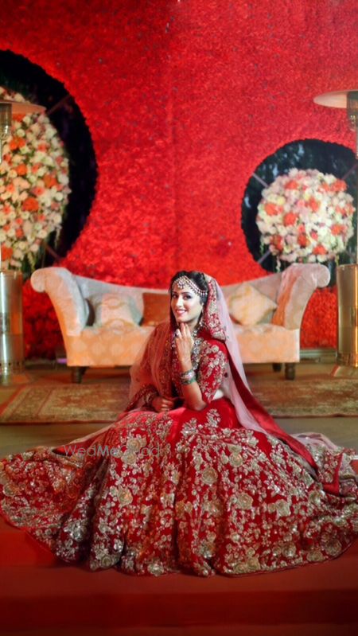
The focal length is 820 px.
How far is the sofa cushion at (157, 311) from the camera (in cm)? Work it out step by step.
Edges: (154, 292), (154, 325)
True size: about 28.9 cm
Apparent size = 325 - 292 = 33 px
Distance from the camera = focal length * true size / apparent size = 820 * 28.9 / 33 = 718.1 cm
